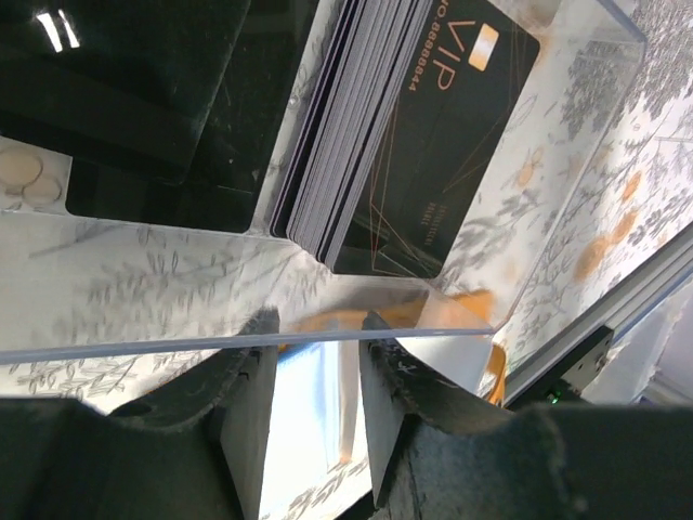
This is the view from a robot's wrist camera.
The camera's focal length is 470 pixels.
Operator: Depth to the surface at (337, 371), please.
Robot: Around 21.5 centimeters.
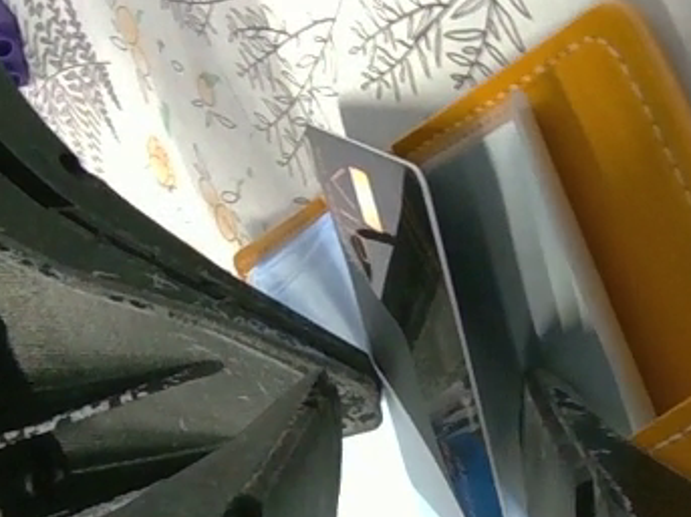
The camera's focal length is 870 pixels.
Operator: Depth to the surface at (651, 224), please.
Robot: Around 10.8 centimeters.
